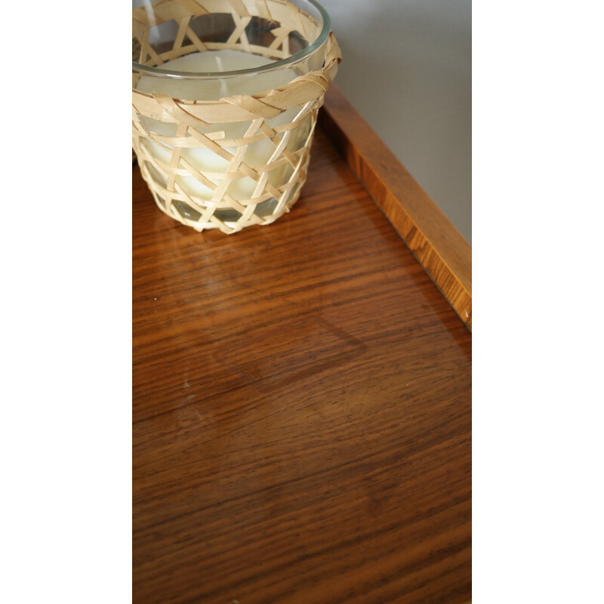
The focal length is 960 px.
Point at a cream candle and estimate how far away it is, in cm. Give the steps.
Location: (223, 130)
Opposite edges: (201, 53), (259, 214)
Span in the image = sqrt((259 - 201)**2 + (214 - 53)**2) = 171 px
Real span ~ 6.5 cm
Depth = focal length * real span / span in the image = 960 * 6.5 / 171 = 36.5 cm
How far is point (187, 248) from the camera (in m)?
0.391
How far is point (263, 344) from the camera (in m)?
0.354
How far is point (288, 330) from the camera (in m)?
0.359
